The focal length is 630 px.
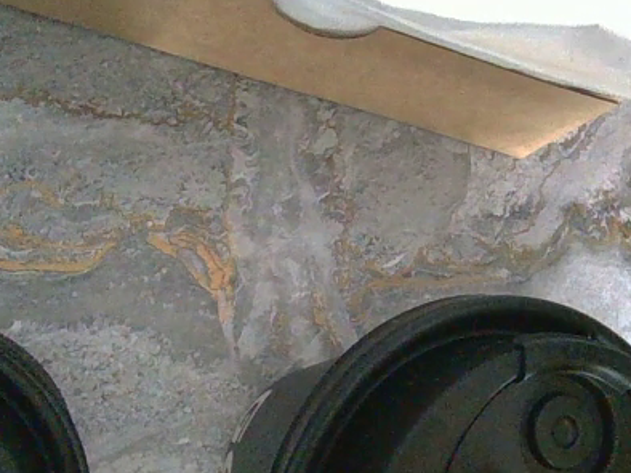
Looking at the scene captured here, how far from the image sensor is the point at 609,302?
25.5cm

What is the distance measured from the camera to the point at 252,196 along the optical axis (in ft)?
0.716

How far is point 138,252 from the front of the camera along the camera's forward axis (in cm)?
20.3

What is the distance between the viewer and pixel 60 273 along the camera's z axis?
0.639 ft

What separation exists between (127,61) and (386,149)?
0.094 metres

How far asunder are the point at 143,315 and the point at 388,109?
0.367 feet

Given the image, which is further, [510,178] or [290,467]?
[510,178]

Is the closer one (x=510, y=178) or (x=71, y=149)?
(x=71, y=149)

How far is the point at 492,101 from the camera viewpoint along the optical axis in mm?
211

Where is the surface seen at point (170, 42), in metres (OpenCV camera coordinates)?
(-0.046, -0.061, 0.211)

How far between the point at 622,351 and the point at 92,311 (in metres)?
0.152

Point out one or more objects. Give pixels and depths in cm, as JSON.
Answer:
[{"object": "cardboard box", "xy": [263, 40], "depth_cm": 20.0}, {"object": "marbled table", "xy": [343, 222], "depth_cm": 22.6}, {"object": "coffee cup", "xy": [455, 432], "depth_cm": 8.8}]

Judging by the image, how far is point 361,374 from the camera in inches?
3.78

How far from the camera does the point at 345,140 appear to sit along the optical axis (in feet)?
0.768

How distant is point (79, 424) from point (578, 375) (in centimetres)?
14.7

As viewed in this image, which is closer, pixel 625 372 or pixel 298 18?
pixel 625 372

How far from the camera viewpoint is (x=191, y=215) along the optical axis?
8.30 inches

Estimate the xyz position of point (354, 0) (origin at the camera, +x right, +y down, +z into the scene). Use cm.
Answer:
(0.8, -4.8, 13.3)
